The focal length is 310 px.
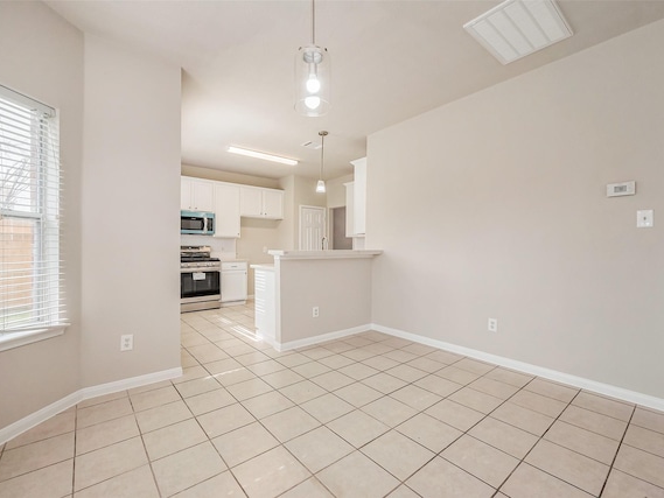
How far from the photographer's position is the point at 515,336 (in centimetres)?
285

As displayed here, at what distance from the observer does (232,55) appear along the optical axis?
8.22 ft

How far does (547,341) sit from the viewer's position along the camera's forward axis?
2655 millimetres

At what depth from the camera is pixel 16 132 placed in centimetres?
183

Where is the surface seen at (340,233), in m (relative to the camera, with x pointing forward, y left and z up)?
(7.57, -0.20, 0.37)

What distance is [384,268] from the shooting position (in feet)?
13.3

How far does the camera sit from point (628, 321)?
2277 mm

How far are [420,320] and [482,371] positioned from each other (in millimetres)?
914

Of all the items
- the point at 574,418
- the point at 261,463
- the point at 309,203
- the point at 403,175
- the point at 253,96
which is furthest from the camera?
the point at 309,203

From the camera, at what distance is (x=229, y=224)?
607 cm

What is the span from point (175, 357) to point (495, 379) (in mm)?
2754

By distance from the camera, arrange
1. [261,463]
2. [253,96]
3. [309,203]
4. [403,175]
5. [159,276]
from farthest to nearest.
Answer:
[309,203] > [403,175] > [253,96] > [159,276] > [261,463]

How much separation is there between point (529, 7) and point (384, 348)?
310 cm

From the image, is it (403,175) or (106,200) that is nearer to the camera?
(106,200)

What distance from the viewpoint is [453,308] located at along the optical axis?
3.29m

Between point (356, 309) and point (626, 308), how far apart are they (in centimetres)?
256

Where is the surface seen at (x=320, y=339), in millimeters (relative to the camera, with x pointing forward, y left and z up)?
(3598, 140, -1073)

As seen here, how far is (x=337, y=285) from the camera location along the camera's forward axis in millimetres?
3802

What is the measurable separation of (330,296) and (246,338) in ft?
3.76

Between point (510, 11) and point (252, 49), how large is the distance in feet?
6.04

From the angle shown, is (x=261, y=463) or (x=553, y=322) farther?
(x=553, y=322)

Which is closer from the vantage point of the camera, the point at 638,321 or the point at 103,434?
the point at 103,434

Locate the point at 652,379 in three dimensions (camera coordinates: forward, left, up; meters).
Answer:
(2.18, -2.26, -0.92)
